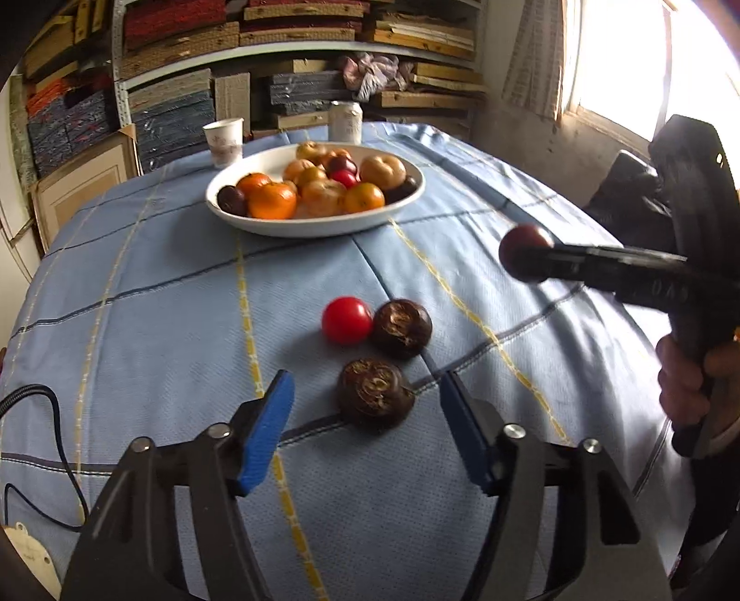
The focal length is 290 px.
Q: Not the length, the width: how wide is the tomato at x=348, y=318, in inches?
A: It's about 1.2 inches across.
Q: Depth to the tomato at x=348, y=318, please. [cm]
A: Roughly 16.9 centimeters from the viewpoint.
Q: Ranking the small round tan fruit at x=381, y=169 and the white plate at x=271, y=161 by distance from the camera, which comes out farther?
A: Probably the white plate.
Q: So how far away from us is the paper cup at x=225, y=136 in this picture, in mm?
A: I'd estimate 370 millimeters.
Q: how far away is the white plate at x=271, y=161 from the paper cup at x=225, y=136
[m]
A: Roughly 0.119 meters in a straight line.
